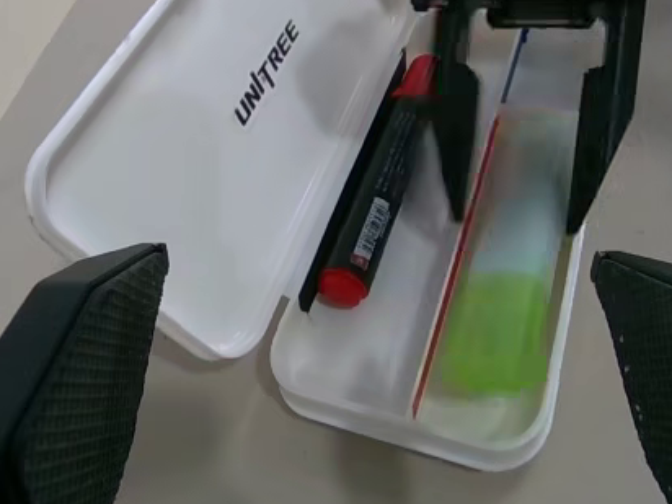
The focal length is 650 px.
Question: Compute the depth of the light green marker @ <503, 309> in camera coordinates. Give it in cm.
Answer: Approx. 20.5 cm.

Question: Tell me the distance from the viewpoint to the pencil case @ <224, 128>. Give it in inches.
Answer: Approx. 8.2 in.

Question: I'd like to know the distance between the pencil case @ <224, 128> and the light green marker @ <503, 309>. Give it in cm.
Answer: Approx. 10.7 cm.

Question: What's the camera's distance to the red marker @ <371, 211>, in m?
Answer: Approx. 0.226 m.

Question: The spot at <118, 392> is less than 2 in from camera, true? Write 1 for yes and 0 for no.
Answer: 0

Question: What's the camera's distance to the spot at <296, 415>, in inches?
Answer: Approx. 8.2 in.

